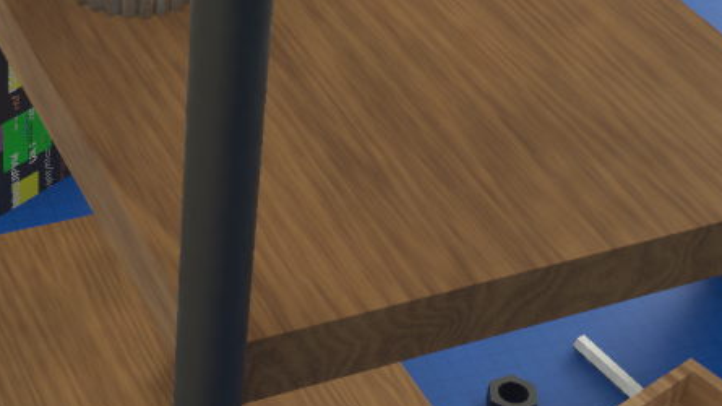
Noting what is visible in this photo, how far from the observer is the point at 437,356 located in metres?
0.690

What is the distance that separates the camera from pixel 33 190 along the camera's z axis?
747 mm

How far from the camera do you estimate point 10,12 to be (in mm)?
406

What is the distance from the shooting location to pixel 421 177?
1.199ft
